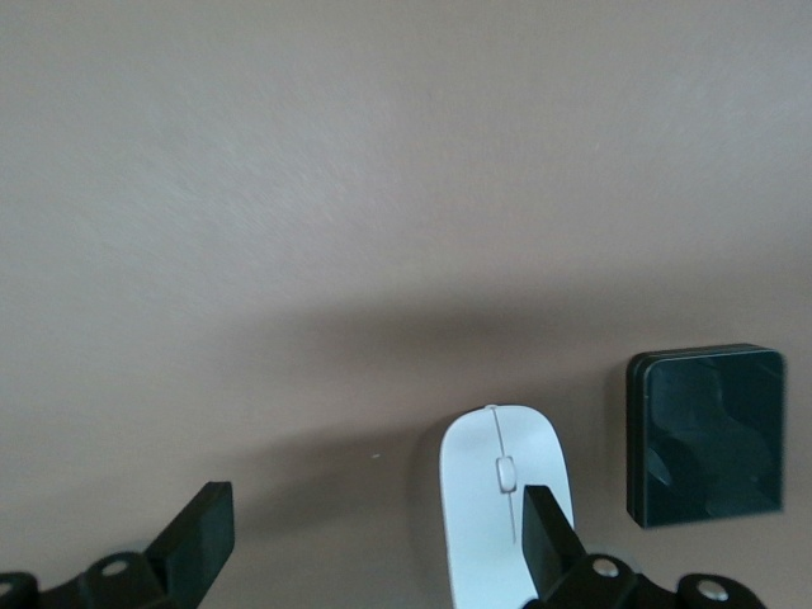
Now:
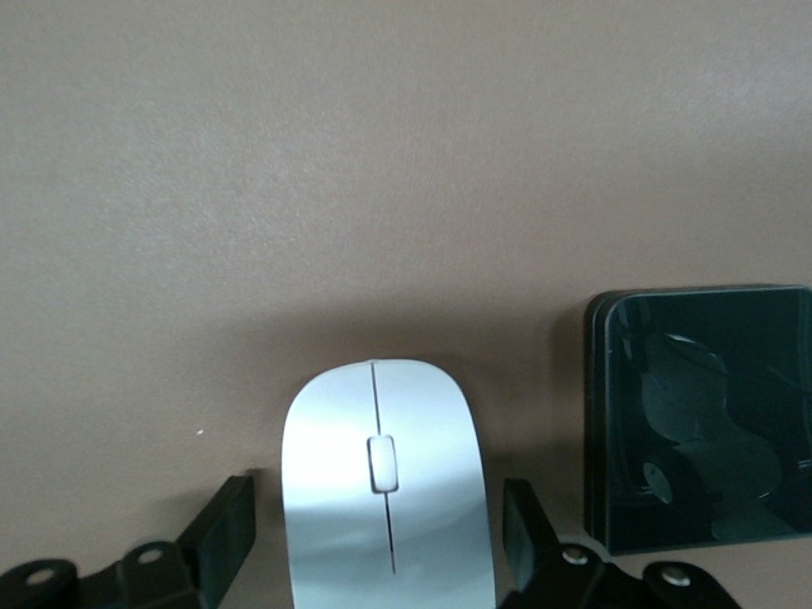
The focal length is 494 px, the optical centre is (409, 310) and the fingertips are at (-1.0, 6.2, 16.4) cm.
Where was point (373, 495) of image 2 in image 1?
[501, 494]
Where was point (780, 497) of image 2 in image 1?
[766, 478]
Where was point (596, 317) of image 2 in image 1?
[636, 374]
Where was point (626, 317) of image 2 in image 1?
[659, 376]
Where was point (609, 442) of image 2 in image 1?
[645, 453]
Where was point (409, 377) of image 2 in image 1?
[518, 417]
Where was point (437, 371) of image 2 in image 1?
[535, 412]
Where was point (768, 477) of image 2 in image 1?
[757, 462]
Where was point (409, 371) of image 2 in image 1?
[517, 413]
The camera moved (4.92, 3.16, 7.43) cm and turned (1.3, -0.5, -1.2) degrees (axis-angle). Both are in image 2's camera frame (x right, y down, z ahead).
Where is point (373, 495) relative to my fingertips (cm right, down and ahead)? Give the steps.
In image 1: (501, 494)
Lens distortion: small
Corrected for the turn = (501, 494) rotated by (-1.3, 0.5, 1.2) degrees = (502, 509)
Parallax in x = 502 - 373 = 129 px
Pixels from centre = 502 - 409 = 93 px
Depth = (focal length × move right - pixels from centre × move ahead) / parallax = (494 × 4.92 - 93 × 7.43) / 129 = (2430.48 - 690.99) / 129 = 1739.49 / 129 = 13.5 cm
Right of the camera = (x - centre x) × depth / focal length = (373 - 409) × 13.5 / 494 = -1.0 cm
Down from the camera = (y - centre y) × depth / focal length = (495 - 310) × 13.5 / 494 = 5.1 cm
From the fingertips = (right, down, depth) - fingertips = (-1.0, 5.1, 13.5) - (-1.0, 6.2, 16.4) = (0.0, -1.1, -2.9) cm
Between the fingers? maybe
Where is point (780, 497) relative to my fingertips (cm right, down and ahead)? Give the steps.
In image 1: (766, 478)
Lens distortion: small, but the point shifts too little to triangulate reliably
Depth by eye ≈ 16.0 cm
Right of the camera ≈ 12.2 cm
Down from the camera ≈ 6.2 cm
From the fingertips = (right, down, depth) - fingertips = (12.2, 6.2, 16.0) - (-1.0, 6.2, 16.4) = (13.2, 0.0, -0.4) cm
Between the fingers? no
